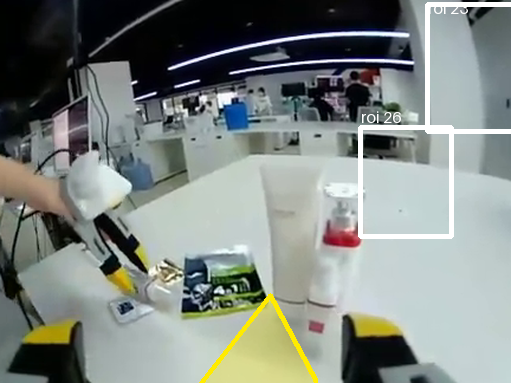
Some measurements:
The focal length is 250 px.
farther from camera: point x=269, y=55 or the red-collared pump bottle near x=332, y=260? Point x=269, y=55.
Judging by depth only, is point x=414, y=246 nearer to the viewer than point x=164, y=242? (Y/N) Y.
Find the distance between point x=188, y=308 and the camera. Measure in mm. 298 mm.
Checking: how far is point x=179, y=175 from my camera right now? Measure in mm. 4001 mm.
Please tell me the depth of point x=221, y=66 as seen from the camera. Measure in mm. 5224 mm.
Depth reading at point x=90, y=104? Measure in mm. 542 mm.
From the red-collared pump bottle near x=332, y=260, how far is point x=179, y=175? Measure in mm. 4043 mm.
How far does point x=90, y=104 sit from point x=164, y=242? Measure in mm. 443 mm.
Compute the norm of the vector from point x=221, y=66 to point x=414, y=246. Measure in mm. 5777 mm.
